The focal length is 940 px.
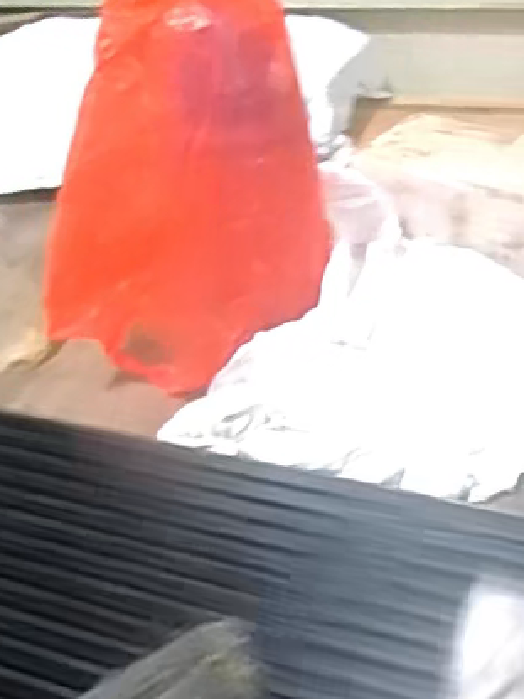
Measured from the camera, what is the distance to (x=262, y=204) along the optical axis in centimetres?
64.0

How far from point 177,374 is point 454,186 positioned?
28.6cm

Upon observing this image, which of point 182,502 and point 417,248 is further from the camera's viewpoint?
point 417,248

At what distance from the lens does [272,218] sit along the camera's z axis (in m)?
0.648

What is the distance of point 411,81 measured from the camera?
118.6 centimetres

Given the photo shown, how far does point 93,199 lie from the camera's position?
632 mm

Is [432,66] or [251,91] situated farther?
[432,66]

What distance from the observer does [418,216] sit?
0.821 meters

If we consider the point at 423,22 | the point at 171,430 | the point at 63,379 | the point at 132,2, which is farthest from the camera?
the point at 423,22

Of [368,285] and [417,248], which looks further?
[417,248]

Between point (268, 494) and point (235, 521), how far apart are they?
28mm

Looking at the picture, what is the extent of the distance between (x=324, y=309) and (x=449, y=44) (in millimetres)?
611

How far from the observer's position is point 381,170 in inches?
32.68

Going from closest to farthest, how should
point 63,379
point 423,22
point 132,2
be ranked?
point 132,2 → point 63,379 → point 423,22

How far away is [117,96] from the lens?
59.9 centimetres

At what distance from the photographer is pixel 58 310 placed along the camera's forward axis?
27.22 inches

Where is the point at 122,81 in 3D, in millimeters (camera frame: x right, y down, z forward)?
(-89, -172, 598)

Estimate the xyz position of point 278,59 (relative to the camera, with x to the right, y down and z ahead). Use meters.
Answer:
(0.011, -0.192, 0.611)

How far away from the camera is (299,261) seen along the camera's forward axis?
2.216 ft

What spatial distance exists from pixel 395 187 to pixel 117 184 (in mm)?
290

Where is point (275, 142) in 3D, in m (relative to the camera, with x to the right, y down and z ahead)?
(0.009, -0.141, 0.629)

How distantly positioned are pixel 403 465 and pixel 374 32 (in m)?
0.707

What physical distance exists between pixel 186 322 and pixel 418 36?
2.091 feet
